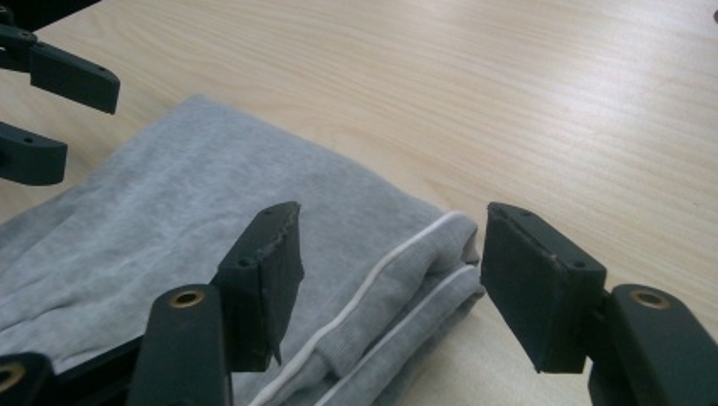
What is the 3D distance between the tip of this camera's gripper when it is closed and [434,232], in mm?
39

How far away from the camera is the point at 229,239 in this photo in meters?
0.182

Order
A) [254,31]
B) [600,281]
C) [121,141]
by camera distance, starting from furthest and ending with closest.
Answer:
1. [254,31]
2. [121,141]
3. [600,281]

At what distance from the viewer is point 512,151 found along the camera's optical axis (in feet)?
0.699

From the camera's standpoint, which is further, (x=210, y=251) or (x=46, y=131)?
(x=46, y=131)

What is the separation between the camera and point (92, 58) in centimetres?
32.2

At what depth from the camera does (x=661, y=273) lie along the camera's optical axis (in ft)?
0.535

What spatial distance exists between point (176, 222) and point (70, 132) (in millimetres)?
143

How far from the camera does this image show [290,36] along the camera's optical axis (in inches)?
12.13

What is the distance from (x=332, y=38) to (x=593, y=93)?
0.195 meters

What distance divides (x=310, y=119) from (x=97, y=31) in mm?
266

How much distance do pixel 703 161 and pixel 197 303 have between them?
0.255m

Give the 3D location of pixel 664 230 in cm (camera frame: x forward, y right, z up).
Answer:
(17.5, 14.7, -1.4)

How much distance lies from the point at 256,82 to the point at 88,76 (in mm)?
107

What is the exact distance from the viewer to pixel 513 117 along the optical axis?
0.229 metres

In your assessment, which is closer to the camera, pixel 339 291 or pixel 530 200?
pixel 339 291

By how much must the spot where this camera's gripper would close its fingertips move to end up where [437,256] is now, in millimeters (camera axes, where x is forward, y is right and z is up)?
(29, 22, -14)

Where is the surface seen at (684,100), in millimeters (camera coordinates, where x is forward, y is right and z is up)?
(224, 200, 63)

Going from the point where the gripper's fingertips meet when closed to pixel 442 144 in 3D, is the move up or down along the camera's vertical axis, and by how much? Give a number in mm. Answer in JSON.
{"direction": "up", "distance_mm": 42}

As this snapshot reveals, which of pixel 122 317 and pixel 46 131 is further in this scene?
pixel 46 131

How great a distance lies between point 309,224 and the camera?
0.584ft

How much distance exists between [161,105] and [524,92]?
10.08 inches

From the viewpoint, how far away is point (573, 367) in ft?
0.236

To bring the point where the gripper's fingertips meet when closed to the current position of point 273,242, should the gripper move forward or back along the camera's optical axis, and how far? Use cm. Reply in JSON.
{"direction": "back", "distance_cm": 3.5}

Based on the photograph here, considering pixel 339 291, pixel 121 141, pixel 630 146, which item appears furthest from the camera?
pixel 121 141

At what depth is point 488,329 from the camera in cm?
15.6

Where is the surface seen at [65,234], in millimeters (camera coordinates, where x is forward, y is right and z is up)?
(200, -161, -17)
